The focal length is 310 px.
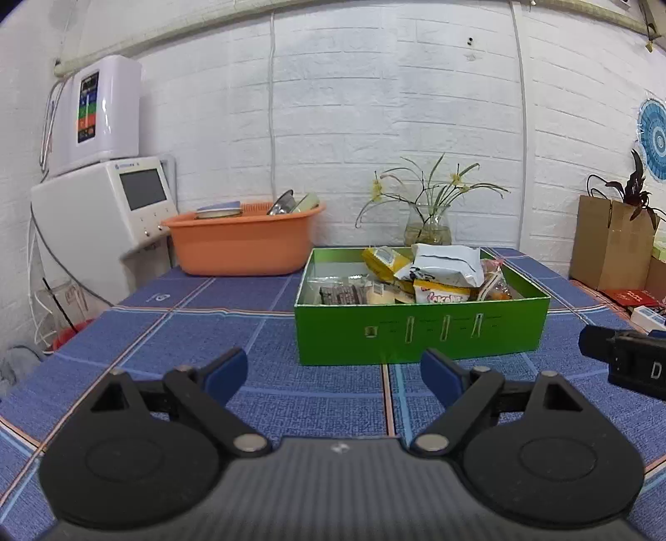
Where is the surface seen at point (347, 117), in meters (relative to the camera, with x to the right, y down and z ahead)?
(0.011, -0.387, 0.685)

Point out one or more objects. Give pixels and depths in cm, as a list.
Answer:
- green box [421, 333]: 29.6 cm
- orange basin [242, 246]: 53.1 cm
- brown bar [339, 294]: 34.7 cm
- yellow packet [385, 261]: 36.7 cm
- white appliance [104, 217]: 54.4 cm
- white bag [448, 262]: 34.2 cm

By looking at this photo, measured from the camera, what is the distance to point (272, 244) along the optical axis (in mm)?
533

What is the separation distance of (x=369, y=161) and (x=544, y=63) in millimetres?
614

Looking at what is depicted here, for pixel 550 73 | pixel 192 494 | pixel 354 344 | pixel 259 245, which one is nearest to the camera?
pixel 192 494

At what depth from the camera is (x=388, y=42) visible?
607 mm

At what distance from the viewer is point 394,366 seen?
30.6 cm

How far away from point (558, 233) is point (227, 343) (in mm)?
890

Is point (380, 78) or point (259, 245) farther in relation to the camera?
point (380, 78)

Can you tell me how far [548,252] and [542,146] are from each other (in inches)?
12.11

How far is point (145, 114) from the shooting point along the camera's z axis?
0.680 meters

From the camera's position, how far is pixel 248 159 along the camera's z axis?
72.8 cm

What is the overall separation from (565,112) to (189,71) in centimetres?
106.6

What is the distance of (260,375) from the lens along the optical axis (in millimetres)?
294

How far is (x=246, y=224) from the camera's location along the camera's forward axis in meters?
0.508

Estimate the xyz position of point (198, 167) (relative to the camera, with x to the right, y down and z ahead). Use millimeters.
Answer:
(-390, -296, 736)

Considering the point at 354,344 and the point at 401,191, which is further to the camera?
the point at 401,191

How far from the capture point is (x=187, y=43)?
0.607 metres
